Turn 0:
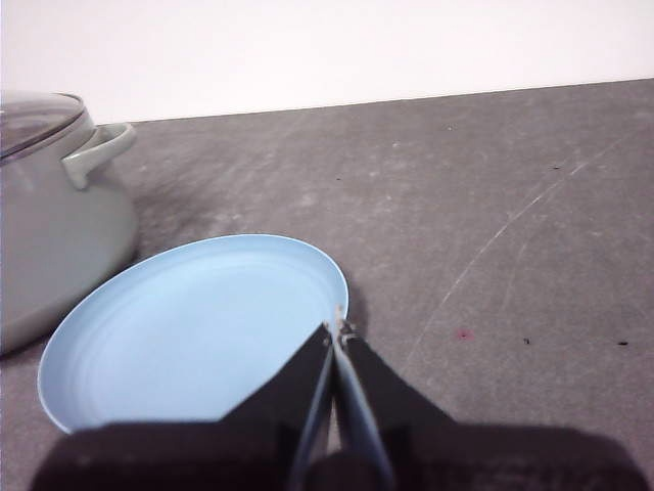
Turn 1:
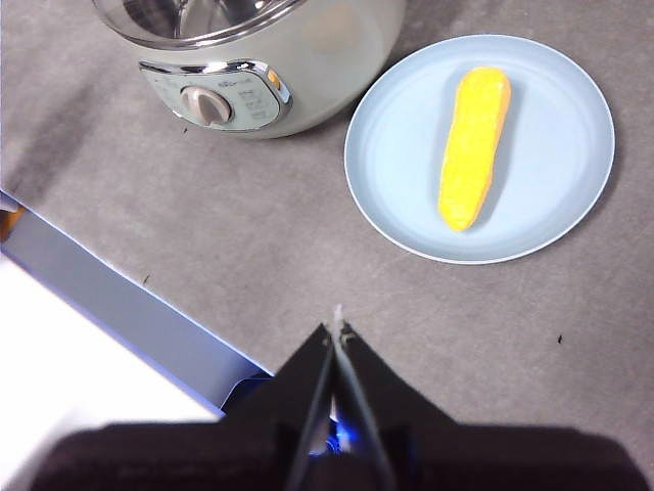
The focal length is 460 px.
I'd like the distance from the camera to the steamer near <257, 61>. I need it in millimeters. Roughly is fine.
328 mm

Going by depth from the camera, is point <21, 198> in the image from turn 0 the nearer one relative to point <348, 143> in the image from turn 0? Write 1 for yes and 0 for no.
1

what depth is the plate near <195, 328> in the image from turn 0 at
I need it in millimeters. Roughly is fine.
326 mm

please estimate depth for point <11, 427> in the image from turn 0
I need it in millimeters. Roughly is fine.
278 mm

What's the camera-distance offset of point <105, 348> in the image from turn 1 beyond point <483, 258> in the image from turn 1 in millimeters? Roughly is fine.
87 mm

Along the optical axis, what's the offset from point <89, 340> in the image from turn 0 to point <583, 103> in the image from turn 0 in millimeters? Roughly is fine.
277 mm

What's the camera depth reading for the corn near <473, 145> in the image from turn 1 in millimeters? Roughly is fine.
343 mm

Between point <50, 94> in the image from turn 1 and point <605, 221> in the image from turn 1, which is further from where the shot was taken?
Point <50, 94> in the image from turn 1

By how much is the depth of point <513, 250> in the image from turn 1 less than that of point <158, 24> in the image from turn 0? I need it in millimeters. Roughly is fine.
412 mm

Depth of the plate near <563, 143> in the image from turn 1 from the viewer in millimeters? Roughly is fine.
359 mm

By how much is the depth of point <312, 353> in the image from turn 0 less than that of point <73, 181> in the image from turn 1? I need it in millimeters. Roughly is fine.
383 mm

